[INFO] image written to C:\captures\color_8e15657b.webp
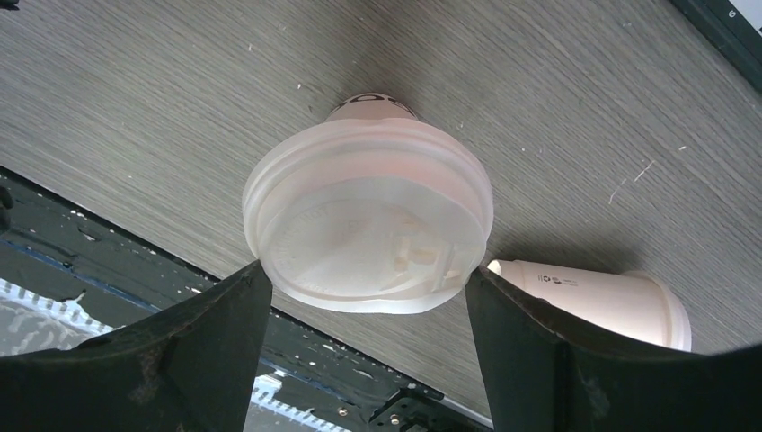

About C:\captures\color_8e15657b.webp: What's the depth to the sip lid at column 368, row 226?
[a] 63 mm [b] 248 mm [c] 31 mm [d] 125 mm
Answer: d
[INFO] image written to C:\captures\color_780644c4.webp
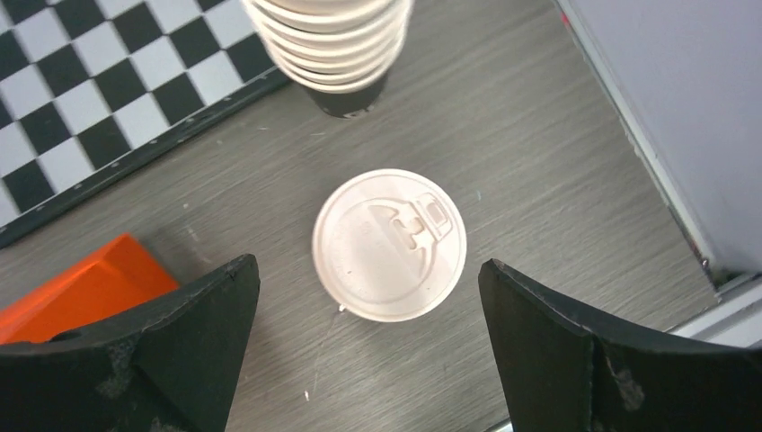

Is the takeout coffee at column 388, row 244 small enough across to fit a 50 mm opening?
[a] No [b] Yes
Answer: a
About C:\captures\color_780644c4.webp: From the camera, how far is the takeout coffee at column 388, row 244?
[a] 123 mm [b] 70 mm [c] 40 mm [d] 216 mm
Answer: d
